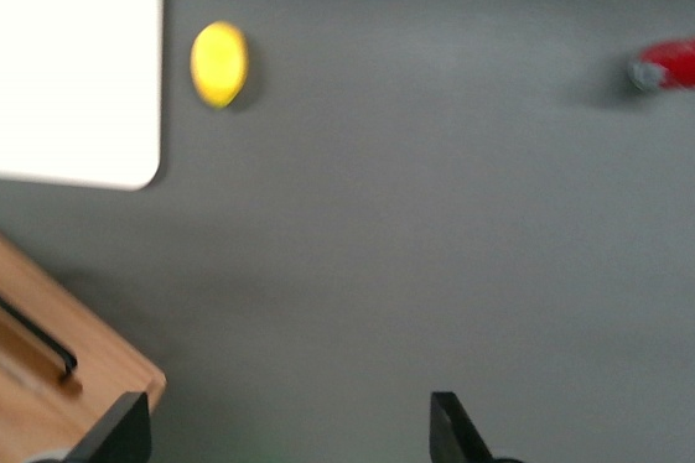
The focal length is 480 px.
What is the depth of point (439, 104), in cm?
54.5
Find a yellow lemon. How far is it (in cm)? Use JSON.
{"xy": [218, 56], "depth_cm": 50.0}
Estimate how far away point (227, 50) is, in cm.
49.9
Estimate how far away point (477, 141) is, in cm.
55.5
